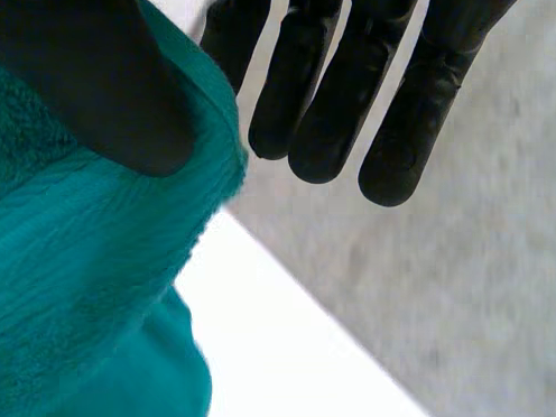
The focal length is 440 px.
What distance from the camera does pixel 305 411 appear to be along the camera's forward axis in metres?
0.499

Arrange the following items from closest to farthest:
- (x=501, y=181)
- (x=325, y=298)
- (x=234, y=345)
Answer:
(x=234, y=345), (x=501, y=181), (x=325, y=298)

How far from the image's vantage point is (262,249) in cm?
82.9

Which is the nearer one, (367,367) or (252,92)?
(367,367)

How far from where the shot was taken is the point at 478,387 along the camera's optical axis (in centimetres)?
63.7

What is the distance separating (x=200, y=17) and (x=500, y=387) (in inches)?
34.52

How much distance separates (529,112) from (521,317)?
0.279 meters

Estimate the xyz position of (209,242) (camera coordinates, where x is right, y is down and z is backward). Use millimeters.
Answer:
(-112, 55, -715)

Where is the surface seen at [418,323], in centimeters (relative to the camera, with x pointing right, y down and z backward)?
(21.1, 17.3, -68.3)

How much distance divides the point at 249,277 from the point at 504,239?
371 millimetres

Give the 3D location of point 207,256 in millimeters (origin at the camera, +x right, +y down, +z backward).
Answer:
(-107, 72, -673)

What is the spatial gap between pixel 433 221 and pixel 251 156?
1.190 ft

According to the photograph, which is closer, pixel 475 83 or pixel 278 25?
pixel 475 83

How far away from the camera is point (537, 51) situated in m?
0.618

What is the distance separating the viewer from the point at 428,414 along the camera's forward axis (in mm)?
668

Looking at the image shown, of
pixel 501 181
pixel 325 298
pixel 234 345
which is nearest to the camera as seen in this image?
pixel 234 345

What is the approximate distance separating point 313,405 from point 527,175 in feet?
1.368

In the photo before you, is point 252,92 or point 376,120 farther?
point 252,92

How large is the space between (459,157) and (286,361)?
0.385 m

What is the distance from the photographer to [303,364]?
57.6 cm

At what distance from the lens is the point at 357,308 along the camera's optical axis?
0.736 metres

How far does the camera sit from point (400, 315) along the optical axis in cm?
69.8

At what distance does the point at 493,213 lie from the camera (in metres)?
0.637
